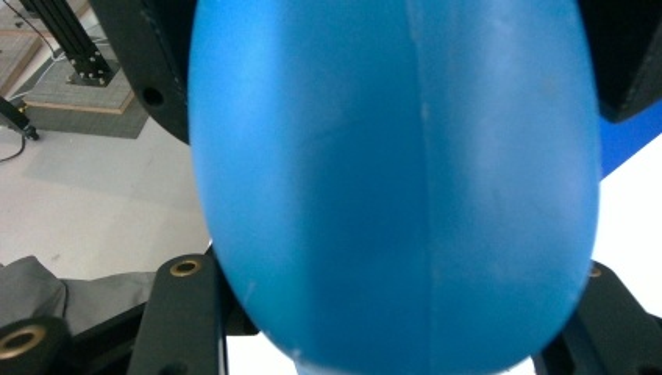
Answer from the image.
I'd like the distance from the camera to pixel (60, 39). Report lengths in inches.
approximately 50.3 in
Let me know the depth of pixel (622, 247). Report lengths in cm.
approximately 33.0 cm
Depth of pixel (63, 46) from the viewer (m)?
approximately 1.301 m
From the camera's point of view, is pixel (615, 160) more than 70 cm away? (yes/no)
no
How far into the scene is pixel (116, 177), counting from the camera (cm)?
approximately 118.8 cm
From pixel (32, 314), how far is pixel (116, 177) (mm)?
approximately 971 mm
